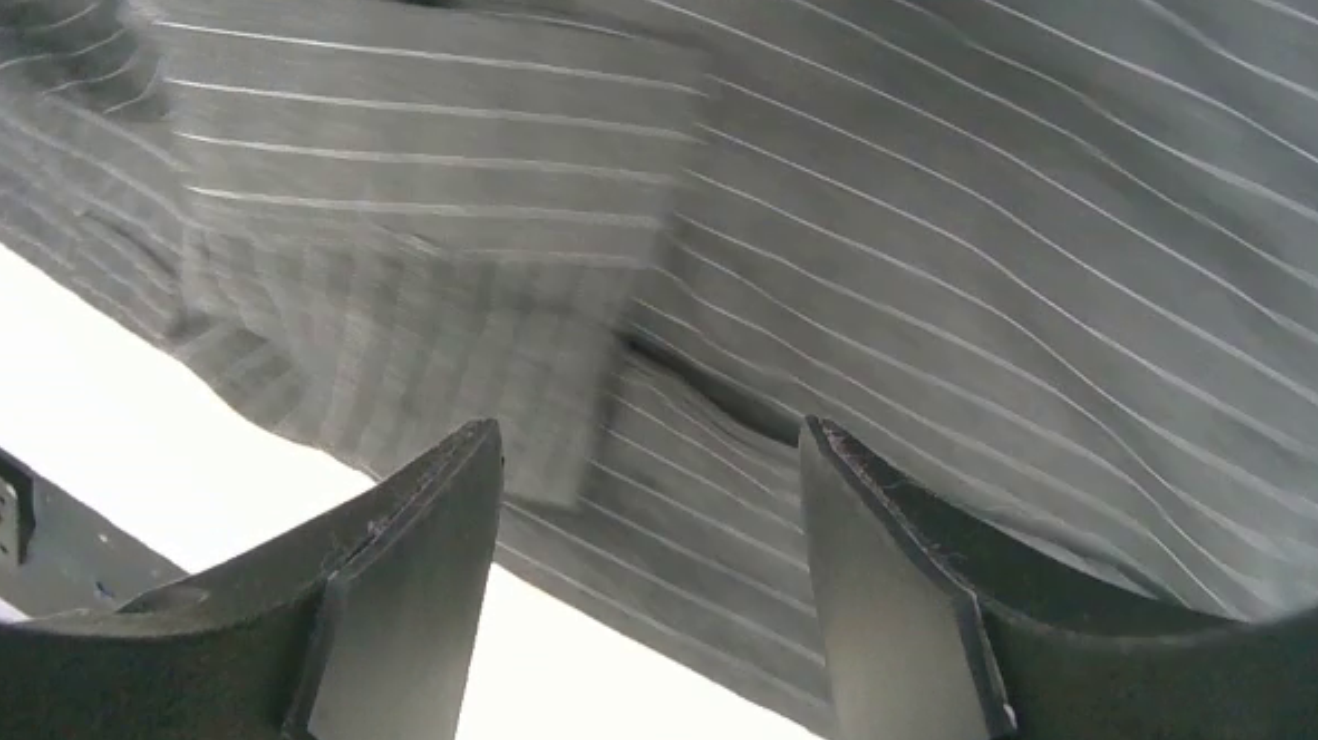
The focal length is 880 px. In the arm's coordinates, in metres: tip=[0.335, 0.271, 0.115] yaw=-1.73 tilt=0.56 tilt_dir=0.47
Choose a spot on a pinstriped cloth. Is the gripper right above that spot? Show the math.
Pinstriped cloth: pixel (926, 114)
Spot straight below the gripper: (773, 263)
Gap right in the image ≈ 0.032 m
Gap up in the image ≈ 0.039 m
Image right, in the arm's axes = (cos(yaw), sin(yaw)) = (cos(-1.73), sin(-1.73)) = (-0.159, -0.987)
Image up, in the arm's axes = (-sin(yaw), cos(yaw)) = (0.987, -0.159)
Move = gap right × image right + gap up × image up = 0.032 × (-0.159, -0.987) + 0.039 × (0.987, -0.159) = (0.033, -0.038) m
New position = tip + move = (0.335, 0.271) + (0.033, -0.038) = (0.368, 0.233) m
Distance to move = √(0.033² + (-0.038)²) = 0.050 m
Lined up (within 0.02 m)? 0.050 ≥ 0.02, so no
